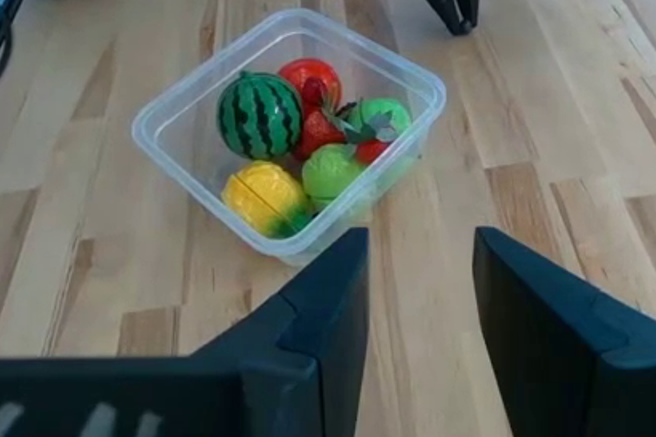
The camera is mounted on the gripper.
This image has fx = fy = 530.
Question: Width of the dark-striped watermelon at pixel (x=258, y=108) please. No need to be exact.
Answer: 0.06 metres

